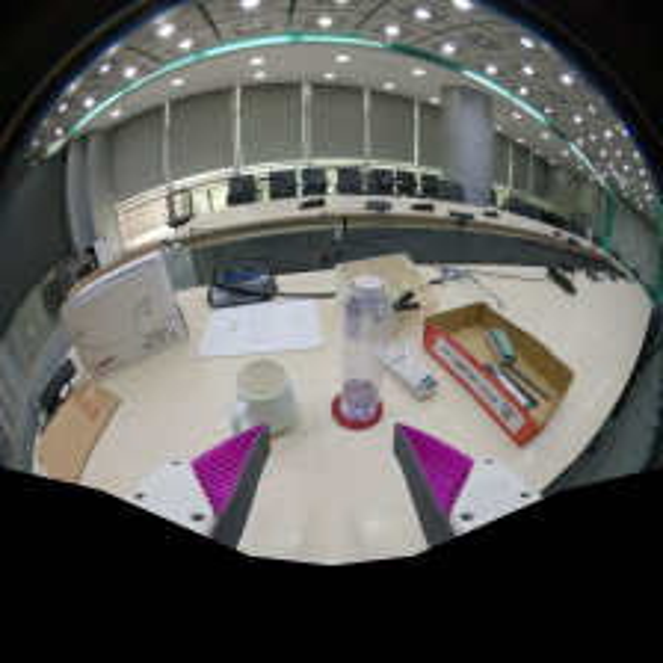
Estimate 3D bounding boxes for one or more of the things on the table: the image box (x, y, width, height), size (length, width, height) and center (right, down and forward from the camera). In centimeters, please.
white mug: [231, 358, 65, 74], [9.8, 9.2, 9.9], [-10.9, 11.4, 38.5] cm
white remote control: [385, 346, 53, 54], [12.3, 4.7, 2.8], [14.4, 8.3, 47.8] cm

